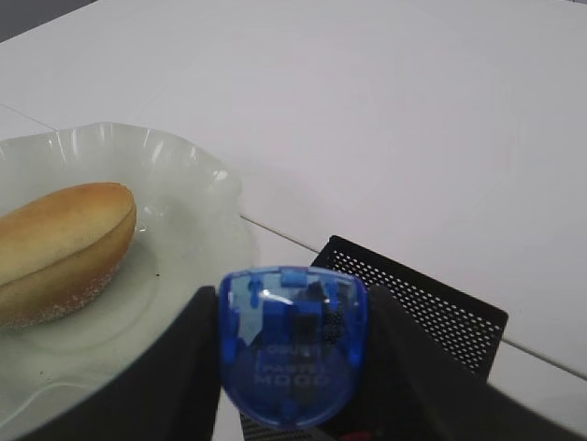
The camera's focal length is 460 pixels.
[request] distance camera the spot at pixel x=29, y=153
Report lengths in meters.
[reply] About 0.323 meters from the camera.
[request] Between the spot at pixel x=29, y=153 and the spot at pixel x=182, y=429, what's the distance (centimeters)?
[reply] Straight line: 31.0 centimeters.
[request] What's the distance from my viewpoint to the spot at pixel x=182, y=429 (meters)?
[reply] Close to 0.076 meters.
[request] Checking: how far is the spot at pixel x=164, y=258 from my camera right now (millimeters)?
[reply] 312 millimeters.
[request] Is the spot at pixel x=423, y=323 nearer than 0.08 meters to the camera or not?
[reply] Nope.
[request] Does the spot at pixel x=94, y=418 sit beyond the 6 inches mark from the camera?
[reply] Nope.
